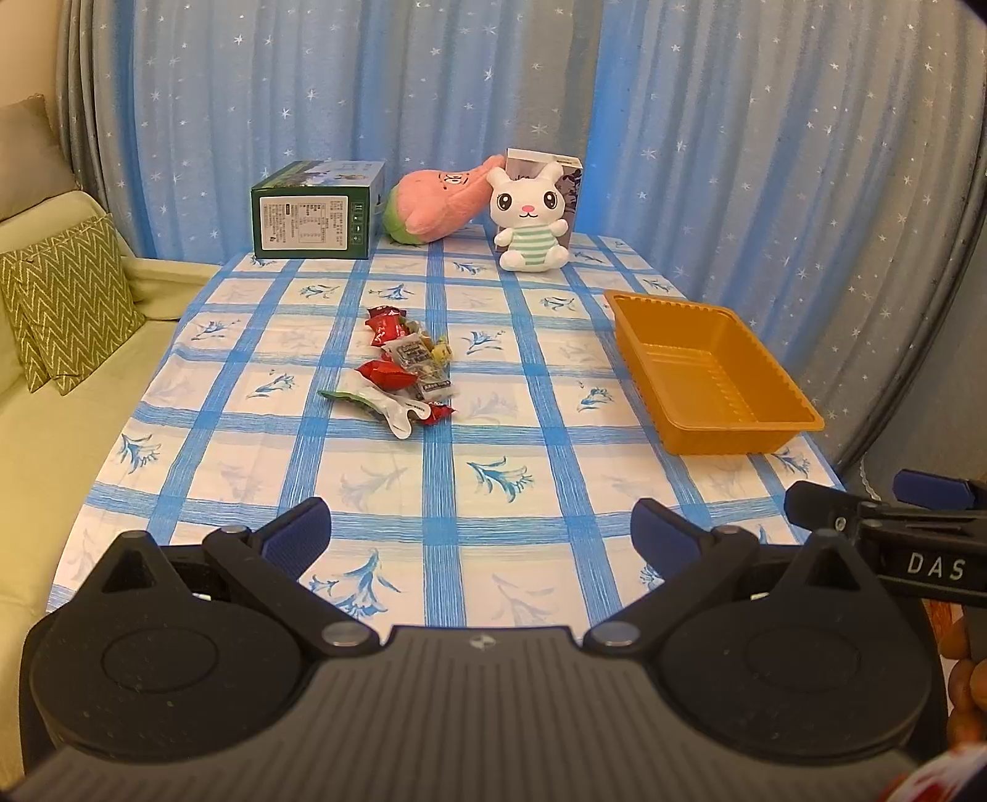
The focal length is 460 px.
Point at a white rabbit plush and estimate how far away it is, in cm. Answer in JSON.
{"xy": [525, 207], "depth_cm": 70.9}
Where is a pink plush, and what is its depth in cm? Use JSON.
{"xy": [430, 204], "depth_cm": 75.6}
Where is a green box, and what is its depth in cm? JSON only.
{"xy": [313, 210], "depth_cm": 68.2}
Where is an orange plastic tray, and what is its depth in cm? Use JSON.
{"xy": [714, 391], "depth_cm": 56.3}
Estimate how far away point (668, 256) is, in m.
1.02
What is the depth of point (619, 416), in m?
0.50
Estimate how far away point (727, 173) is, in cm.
86.6
